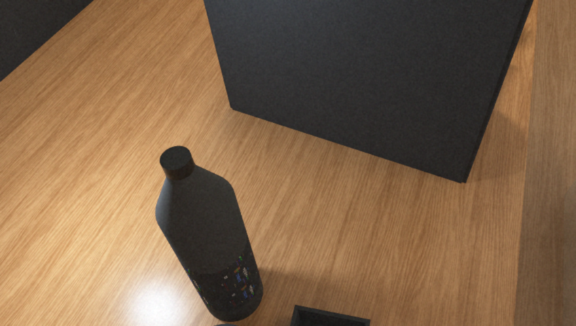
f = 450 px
> Estimate the distance from the camera to pixel (458, 41).
A) 56.4 centimeters B) 14.5 centimeters C) 28.6 centimeters D) 111.2 centimeters
A) 56.4 centimeters
> I'd like the distance from the camera to pixel (409, 121).
A) 70.4 centimeters B) 111.1 centimeters
A) 70.4 centimeters
> What's the distance to the bottle at (208, 236) from the camera position?
A) 45.7 centimeters B) 23.6 centimeters
A) 45.7 centimeters
> What's the camera depth reading for pixel (261, 27)?
A) 141.7 centimeters B) 70.8 centimeters
B) 70.8 centimeters
> Pixel (117, 219) — depth?
A) 137.9 centimeters B) 76.3 centimeters C) 249.1 centimeters D) 450.1 centimeters
B) 76.3 centimeters
